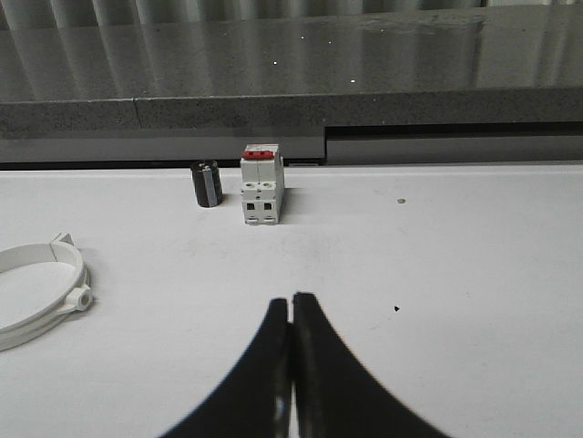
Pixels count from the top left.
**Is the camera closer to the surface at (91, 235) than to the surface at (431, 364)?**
No

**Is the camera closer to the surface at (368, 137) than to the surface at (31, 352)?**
No

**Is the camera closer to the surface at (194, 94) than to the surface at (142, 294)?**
No

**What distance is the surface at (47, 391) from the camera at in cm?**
30.9 cm

